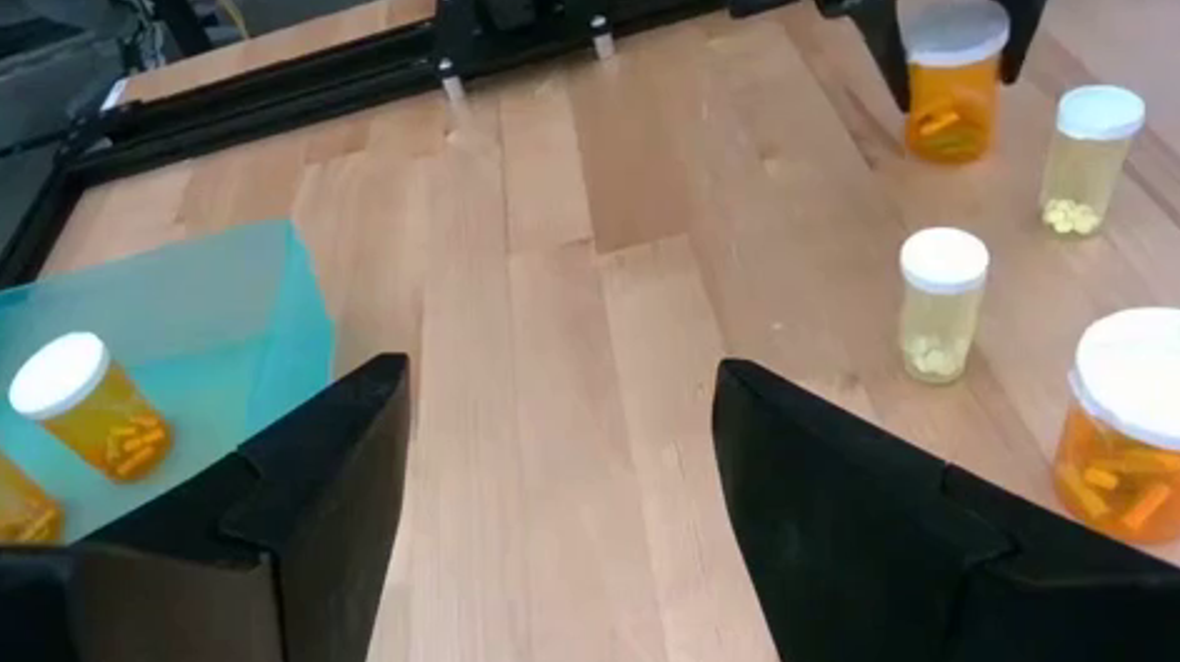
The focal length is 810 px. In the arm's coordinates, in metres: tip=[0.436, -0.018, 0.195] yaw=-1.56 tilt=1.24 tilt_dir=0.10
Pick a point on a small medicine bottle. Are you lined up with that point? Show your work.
Small medicine bottle: at (943, 251)
Spot straight below the gripper: below the picture
Offset right in the picture ~ 0.116 m
Offset up in the picture ~ 0.144 m
Picture right, in the arm's axes = (cos(yaw), sin(yaw)) = (cos(-1.56), sin(-1.56)) = (0.011, -1.000)
Picture up, in the arm's axes = (-sin(yaw), cos(yaw)) = (1.000, 0.011)
Move = offset right * picture right + offset up * picture up = 0.116 * (0.011, -1.000) + 0.144 * (1.000, 0.011) = (0.145, -0.114) m
Goal = tip + move = (0.436, -0.018) + (0.145, -0.114) = (0.581, -0.132) m
Distance to move = sqrt(0.145**2 + (-0.114)**2) = 0.184 m
Lined up (within 0.02 m)? 0.184 >= 0.02, so no
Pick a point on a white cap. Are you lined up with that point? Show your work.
White cap: at (1176, 378)
Spot straight below the gripper: below the picture
Offset right in the picture ~ 0.149 m
Offset up in the picture ~ 0.076 m
Picture right, in the arm's axes = (cos(yaw), sin(yaw)) = (cos(-1.56), sin(-1.56)) = (0.011, -1.000)
Picture up, in the arm's axes = (-sin(yaw), cos(yaw)) = (1.000, 0.011)
Move = offset right * picture right + offset up * picture up = 0.149 * (0.011, -1.000) + 0.076 * (1.000, 0.011) = (0.078, -0.148) m
Goal = tip + move = (0.436, -0.018) + (0.078, -0.148) = (0.514, -0.166) m
Distance to move = sqrt(0.078**2 + (-0.148)**2) = 0.167 m
Lined up (within 0.02 m)? 0.167 >= 0.02, so no
